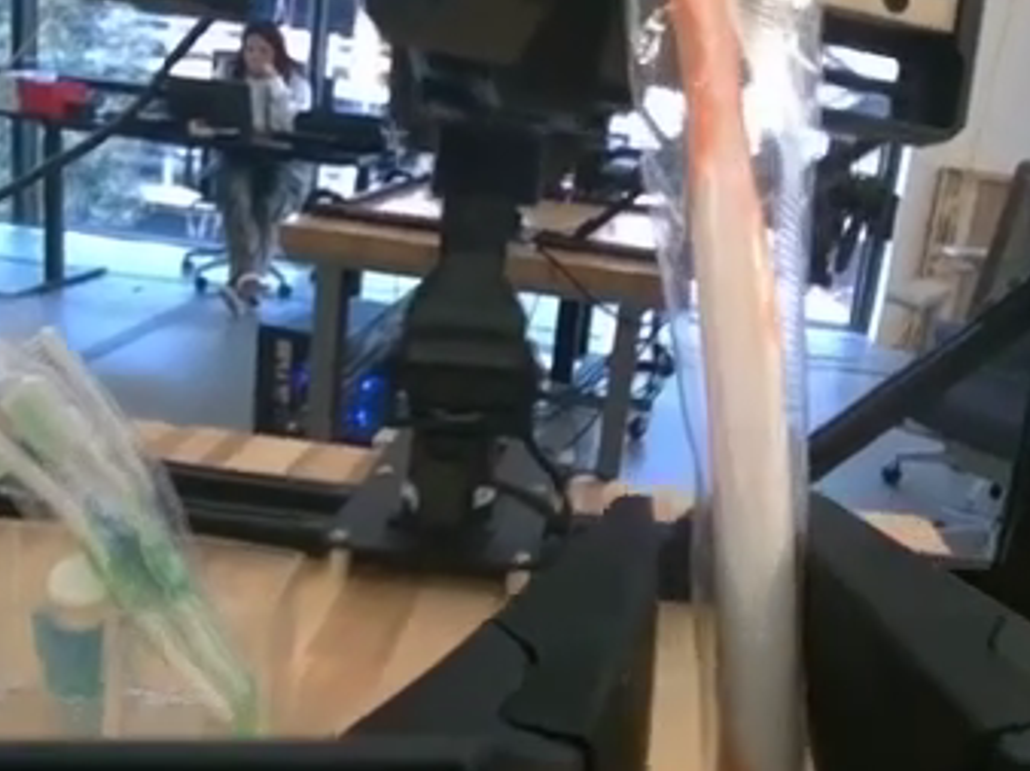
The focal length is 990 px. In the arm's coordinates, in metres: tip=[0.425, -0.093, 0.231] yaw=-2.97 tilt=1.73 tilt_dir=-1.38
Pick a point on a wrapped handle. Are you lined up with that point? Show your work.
Wrapped handle: pixel (742, 397)
Where the gripper would land if lowered straight down: (725, 519)
Error right in the image: about -0.002 m
Error up in the image: about -0.011 m, ignoring height (the point only appears above the landing spot because of the viewpoint)
Image right, in the arm's axes = (cos(yaw), sin(yaw)) = (cos(-2.97), sin(-2.97)) = (-0.985, -0.171)
Image up, in the arm's axes = (-sin(yaw), cos(yaw)) = (0.171, -0.985)
Move = error right * image right + error up * image up = -0.002 * (-0.985, -0.171) + (-0.011) * (0.171, -0.985) = (0.000, 0.011) m
Goal = tip + move = (0.425, -0.093) + (0.000, 0.011) = (0.425, -0.082) m
Length of the move = sqrt(0.000^2 + 0.011^2) = 0.011 m
Lined up (within 0.02 m)? 0.011 < 0.02, so yes
